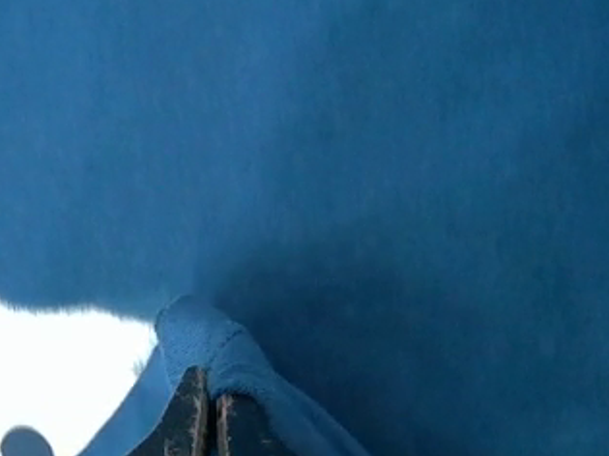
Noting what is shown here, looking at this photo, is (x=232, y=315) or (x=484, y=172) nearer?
(x=484, y=172)

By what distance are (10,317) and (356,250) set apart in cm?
12.3

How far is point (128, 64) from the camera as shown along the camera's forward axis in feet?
0.641

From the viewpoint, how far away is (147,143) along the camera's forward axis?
0.197 m

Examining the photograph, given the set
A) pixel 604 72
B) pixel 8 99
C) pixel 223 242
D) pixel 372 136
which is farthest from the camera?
pixel 8 99

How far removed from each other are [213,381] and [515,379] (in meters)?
0.066

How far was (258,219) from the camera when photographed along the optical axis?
0.184 meters

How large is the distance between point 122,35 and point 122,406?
0.330ft

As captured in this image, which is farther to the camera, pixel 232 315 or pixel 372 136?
pixel 232 315

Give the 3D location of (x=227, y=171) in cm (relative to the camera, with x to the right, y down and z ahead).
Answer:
(-1.9, -1.4, 18.6)

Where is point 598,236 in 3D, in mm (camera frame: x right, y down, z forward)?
(56, 2, 151)

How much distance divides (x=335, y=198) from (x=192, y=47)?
0.052 m

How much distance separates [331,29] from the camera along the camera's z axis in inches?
6.65

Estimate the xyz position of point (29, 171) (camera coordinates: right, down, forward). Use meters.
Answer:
(-0.082, -0.017, 0.219)

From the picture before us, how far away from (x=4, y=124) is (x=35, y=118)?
14 millimetres

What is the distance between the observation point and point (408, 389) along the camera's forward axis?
0.172 meters

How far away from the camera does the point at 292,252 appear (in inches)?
7.13

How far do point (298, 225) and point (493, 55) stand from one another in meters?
0.056

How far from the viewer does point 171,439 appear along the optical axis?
103mm

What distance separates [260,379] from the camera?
14.1 cm

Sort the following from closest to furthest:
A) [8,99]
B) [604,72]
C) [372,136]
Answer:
[604,72] → [372,136] → [8,99]

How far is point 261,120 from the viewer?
0.180m
